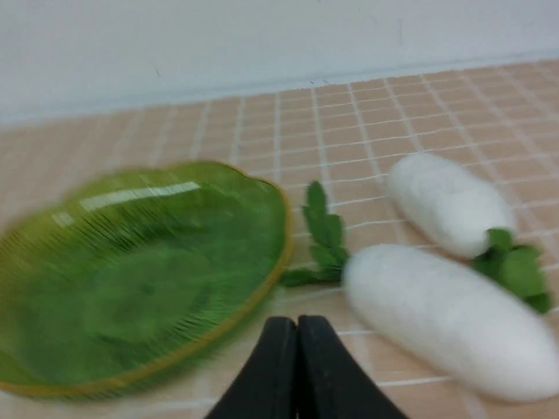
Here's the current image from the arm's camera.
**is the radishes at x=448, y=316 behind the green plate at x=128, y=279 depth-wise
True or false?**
false

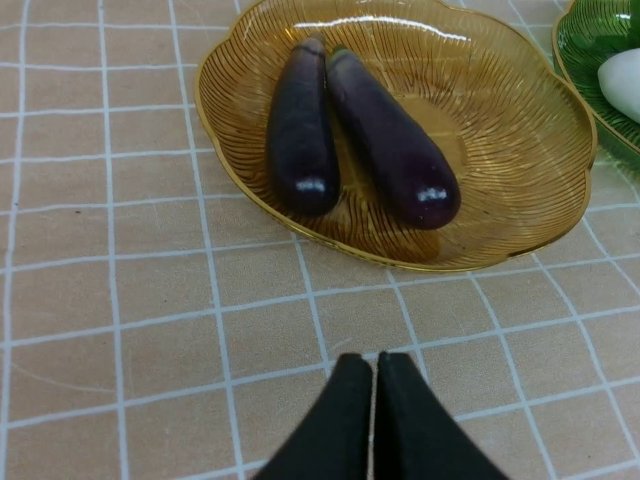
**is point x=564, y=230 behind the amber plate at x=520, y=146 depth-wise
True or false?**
false

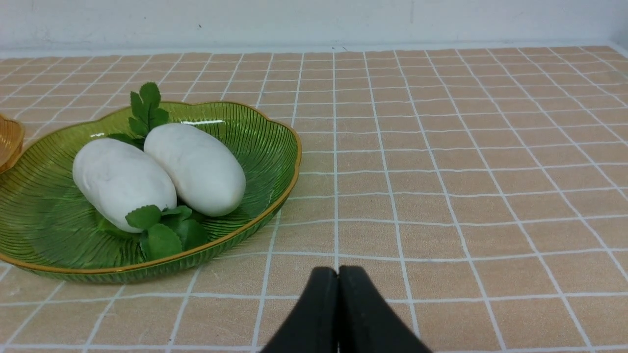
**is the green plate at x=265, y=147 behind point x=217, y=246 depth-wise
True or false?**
true

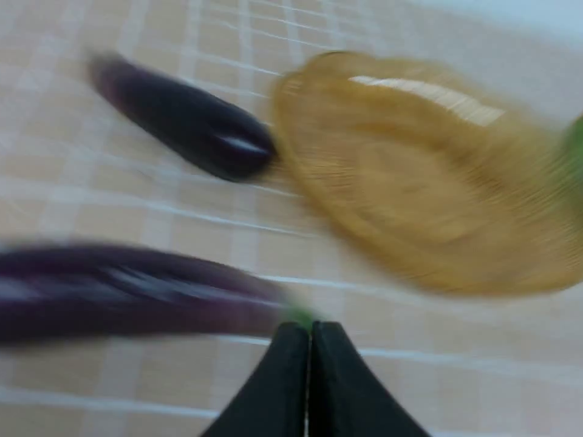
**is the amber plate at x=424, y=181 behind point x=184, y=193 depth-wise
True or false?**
true

